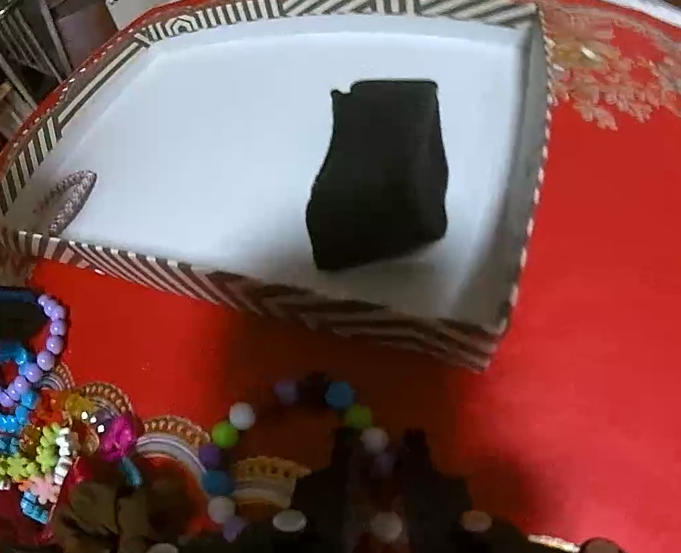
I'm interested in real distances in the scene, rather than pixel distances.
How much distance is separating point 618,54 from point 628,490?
294 mm

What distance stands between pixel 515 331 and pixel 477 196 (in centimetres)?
6.2

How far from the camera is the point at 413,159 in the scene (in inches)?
5.37

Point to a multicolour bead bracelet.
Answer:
(284,397)

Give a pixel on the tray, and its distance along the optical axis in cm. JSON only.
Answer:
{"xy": [324, 306], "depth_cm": 12.3}

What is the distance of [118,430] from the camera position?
139 millimetres

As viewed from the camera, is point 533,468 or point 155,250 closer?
point 533,468

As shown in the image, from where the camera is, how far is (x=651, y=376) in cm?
11.5

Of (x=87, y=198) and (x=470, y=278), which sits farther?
(x=87, y=198)

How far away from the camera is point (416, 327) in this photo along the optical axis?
0.113m

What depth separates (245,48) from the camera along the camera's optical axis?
0.284m

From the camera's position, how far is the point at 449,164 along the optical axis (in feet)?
0.586

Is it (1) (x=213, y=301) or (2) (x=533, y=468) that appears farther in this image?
(1) (x=213, y=301)

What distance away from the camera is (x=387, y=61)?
0.769ft

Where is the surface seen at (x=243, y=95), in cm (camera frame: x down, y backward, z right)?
(-11.7, -24.3, -6.3)

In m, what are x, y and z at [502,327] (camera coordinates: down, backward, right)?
(0.012, -0.098, 0.041)

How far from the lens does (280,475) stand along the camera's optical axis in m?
0.125
